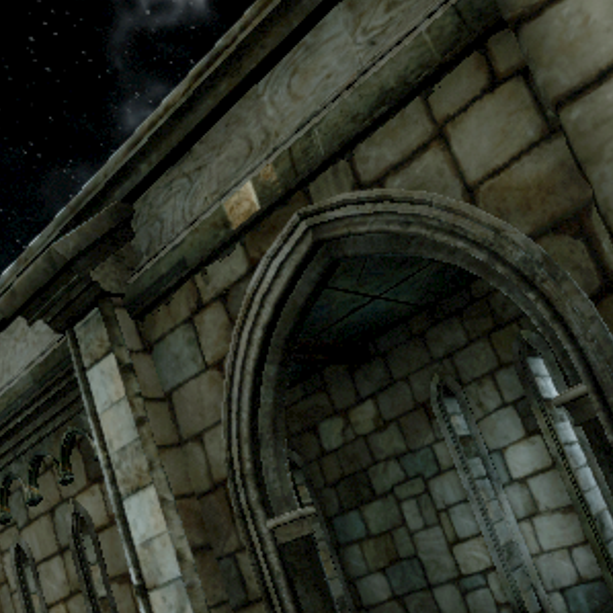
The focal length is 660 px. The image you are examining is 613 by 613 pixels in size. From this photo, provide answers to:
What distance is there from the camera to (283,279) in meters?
3.71

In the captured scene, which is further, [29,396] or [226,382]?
[29,396]

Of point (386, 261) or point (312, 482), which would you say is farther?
point (312, 482)

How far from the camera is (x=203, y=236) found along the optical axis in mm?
4101

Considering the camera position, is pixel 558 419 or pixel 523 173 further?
pixel 558 419

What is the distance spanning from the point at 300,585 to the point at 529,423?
333 cm

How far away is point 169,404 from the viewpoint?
4302 mm

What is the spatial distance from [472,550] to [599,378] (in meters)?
4.23

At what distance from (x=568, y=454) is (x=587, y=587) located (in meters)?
1.23

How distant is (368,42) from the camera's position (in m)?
3.75

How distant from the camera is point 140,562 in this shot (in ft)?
13.4

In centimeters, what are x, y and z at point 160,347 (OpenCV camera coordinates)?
(-95, 29, 438)

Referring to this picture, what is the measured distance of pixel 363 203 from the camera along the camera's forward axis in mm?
3405

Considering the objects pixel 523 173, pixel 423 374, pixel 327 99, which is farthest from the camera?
pixel 423 374

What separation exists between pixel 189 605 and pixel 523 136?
3137mm

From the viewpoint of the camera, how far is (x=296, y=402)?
7.82m

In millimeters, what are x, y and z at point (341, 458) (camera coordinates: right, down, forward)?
(401, 1757, 7330)

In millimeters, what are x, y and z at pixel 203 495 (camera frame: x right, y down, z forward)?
(-644, 1197, 4036)

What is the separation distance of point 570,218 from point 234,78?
2305 mm

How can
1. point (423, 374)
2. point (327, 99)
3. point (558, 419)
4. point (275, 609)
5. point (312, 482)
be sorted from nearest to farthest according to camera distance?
point (275, 609), point (327, 99), point (558, 419), point (423, 374), point (312, 482)

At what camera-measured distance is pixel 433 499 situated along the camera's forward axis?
6.57 m

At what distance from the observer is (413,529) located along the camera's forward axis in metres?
6.67

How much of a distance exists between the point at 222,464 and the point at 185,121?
2187 mm
